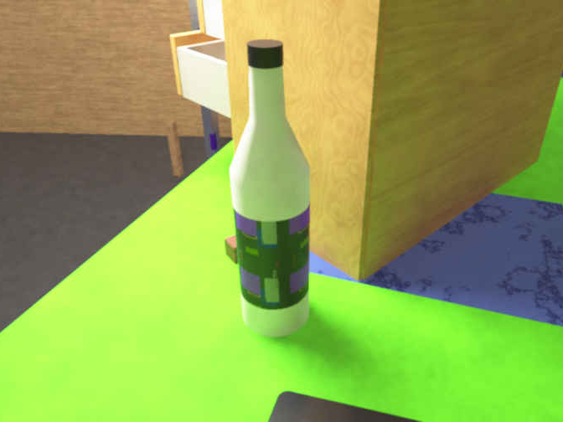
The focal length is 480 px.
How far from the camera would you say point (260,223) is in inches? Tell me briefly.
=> I'd say 17.7 inches.
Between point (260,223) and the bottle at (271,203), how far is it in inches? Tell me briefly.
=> Roughly 0.9 inches in a straight line.
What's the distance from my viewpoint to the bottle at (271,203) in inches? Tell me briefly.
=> It's 17.2 inches away.
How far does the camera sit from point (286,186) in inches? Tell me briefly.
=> Estimated at 17.0 inches.
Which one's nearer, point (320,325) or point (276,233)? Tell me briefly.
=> Point (276,233) is closer.
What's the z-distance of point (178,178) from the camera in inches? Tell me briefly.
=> Roughly 112.4 inches from the viewpoint.
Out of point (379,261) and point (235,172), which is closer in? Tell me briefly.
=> It looks like point (235,172) is nearer.
